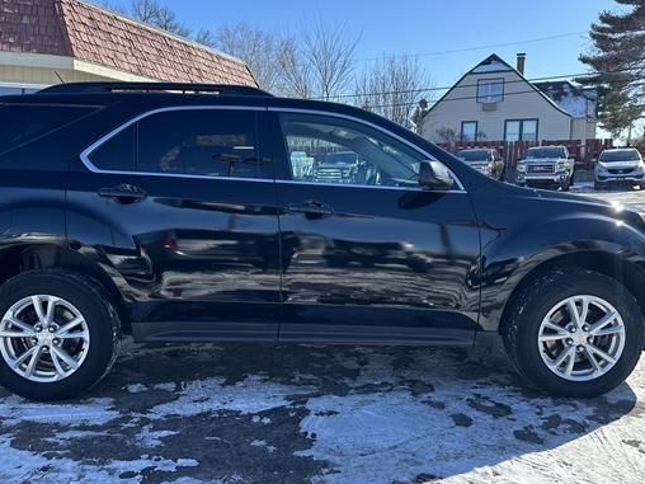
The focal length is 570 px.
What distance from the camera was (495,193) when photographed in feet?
11.7

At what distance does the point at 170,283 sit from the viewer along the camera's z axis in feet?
11.1

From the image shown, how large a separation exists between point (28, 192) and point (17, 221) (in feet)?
0.61

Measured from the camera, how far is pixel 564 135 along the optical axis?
37441 mm

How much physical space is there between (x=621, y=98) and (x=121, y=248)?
41427 millimetres

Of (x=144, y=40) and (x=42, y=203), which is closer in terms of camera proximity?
(x=42, y=203)

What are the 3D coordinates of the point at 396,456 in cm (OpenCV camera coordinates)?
(37, 108, 292)

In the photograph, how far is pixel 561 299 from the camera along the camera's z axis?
3500 millimetres

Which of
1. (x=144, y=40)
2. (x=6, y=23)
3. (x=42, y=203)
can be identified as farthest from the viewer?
(x=144, y=40)

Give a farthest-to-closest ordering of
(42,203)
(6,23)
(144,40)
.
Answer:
1. (144,40)
2. (6,23)
3. (42,203)

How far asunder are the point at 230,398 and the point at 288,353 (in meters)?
0.86

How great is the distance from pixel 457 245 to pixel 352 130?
0.96m

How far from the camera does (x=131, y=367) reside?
4.05m

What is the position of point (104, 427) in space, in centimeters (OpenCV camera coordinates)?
(-121, 103, 313)

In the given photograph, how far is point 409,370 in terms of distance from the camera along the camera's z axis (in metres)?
4.07

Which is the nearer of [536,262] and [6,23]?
[536,262]

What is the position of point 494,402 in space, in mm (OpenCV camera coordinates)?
(1051, 979, 3574)

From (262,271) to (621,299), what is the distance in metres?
2.17

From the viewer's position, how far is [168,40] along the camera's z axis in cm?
1330

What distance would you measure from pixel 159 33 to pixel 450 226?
11748 mm

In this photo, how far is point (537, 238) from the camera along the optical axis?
3.50 metres

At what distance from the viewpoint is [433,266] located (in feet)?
11.3

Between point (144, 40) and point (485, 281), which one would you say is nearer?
point (485, 281)
